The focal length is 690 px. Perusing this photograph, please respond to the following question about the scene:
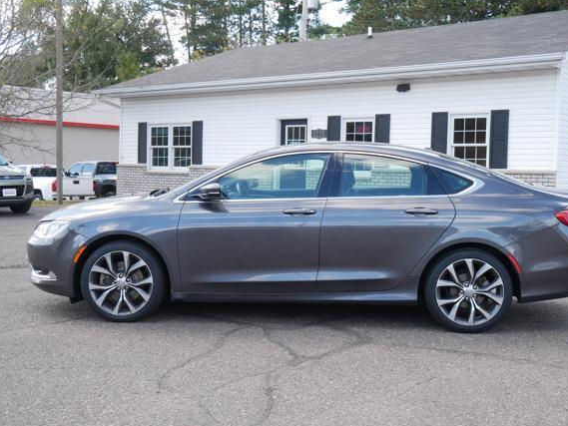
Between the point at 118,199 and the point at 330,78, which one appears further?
the point at 330,78

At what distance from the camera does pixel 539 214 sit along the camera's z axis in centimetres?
558

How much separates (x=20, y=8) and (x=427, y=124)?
43.6ft

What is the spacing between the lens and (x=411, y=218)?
18.6 feet

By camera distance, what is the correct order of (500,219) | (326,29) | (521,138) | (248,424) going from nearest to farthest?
(248,424) → (500,219) → (521,138) → (326,29)

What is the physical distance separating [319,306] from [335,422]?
9.51 ft

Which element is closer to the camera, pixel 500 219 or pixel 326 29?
pixel 500 219

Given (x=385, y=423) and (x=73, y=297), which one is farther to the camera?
(x=73, y=297)

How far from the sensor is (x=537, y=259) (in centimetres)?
557

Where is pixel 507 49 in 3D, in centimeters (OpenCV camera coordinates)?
(490, -359, 1505)

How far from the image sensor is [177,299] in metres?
5.96

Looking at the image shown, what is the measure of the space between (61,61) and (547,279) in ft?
61.5

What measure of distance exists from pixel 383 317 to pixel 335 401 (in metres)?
2.22

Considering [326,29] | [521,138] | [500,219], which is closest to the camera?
[500,219]

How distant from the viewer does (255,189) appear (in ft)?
19.5

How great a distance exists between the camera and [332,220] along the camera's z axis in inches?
225

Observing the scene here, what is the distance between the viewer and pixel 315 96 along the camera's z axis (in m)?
17.7

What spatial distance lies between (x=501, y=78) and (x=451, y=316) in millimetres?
10474

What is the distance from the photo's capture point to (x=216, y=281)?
5829 millimetres

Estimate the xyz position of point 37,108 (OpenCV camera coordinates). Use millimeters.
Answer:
(-8402, -3573, 23660)

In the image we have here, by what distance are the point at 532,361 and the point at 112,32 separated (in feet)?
170

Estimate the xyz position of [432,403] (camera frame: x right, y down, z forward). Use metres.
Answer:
(0.88, 1.13, 4.07)

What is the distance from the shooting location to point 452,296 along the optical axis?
18.6 ft
